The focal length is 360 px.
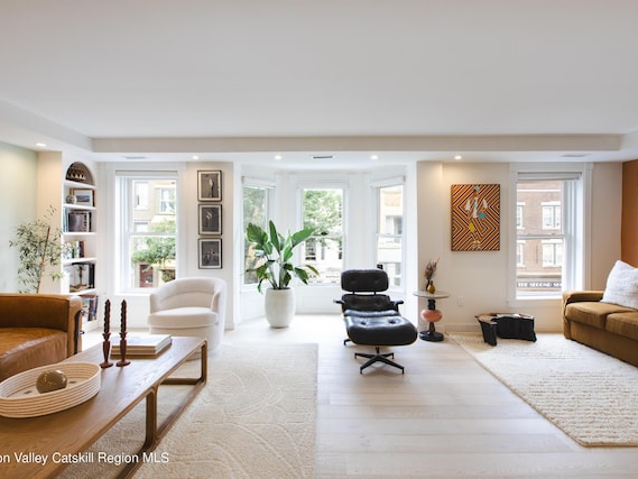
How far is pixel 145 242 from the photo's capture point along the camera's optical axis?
5.23 meters

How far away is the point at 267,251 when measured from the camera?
5.06m

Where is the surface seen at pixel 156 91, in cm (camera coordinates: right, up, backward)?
(-130, 118, -290)

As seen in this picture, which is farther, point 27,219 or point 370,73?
point 27,219

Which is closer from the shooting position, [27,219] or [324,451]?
[324,451]

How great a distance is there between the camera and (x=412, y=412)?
265 cm

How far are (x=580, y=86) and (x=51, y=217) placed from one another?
5.52 meters

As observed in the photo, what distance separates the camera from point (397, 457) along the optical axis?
6.96ft

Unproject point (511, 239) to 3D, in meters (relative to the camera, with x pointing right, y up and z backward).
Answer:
(2.62, 0.00, -4.88)

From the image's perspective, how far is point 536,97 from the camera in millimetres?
2983

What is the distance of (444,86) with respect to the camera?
279cm

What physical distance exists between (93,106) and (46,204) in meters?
1.83

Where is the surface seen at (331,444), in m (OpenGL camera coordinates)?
(0.08, -1.28, -2.25)

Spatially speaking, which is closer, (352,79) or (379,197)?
(352,79)

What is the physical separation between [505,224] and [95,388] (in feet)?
15.9

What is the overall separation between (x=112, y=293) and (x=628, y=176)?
7.13 m

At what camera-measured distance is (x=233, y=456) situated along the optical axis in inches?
83.5

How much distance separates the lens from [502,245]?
16.0ft

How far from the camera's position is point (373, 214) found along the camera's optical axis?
570 cm

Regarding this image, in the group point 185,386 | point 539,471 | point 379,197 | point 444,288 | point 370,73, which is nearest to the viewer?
point 539,471

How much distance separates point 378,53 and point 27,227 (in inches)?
168

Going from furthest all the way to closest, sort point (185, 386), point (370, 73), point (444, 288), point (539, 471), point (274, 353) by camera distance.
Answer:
point (444, 288)
point (274, 353)
point (185, 386)
point (370, 73)
point (539, 471)

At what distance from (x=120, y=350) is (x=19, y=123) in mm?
2420
